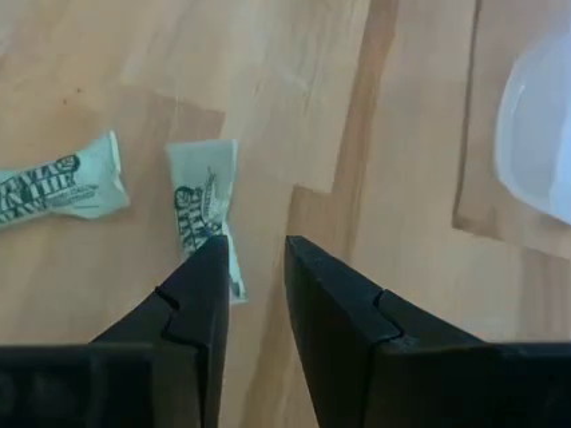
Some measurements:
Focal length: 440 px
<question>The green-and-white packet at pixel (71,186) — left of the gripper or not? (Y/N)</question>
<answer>Y</answer>
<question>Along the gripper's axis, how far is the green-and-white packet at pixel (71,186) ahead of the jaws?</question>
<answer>approx. 3.5 centimetres</answer>
